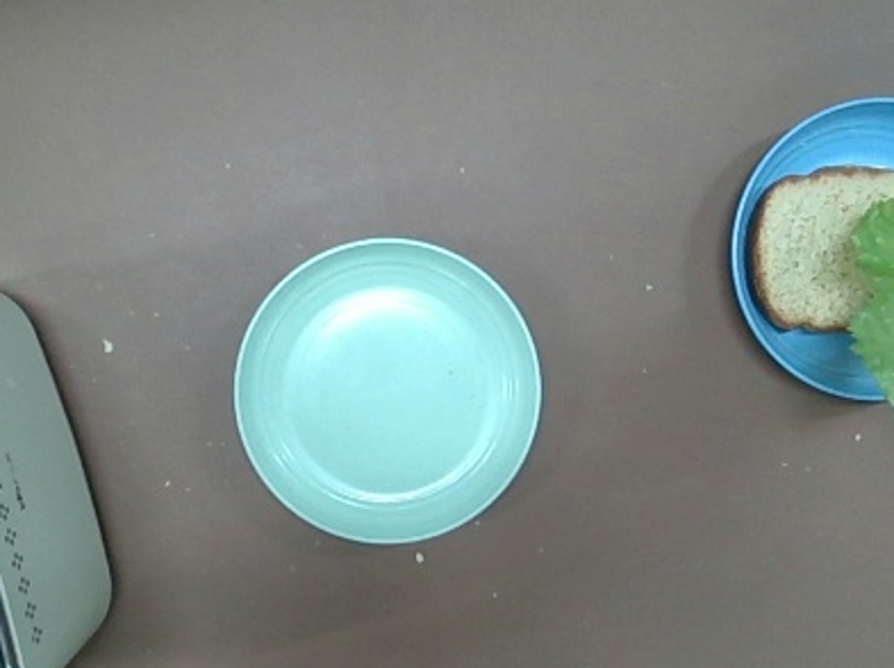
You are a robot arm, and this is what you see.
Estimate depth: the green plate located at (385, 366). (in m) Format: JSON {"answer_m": 0.589}
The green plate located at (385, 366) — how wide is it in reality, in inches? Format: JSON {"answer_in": 7.8}
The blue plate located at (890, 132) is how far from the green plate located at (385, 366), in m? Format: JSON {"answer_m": 0.373}
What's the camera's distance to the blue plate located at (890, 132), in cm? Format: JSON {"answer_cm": 58.6}
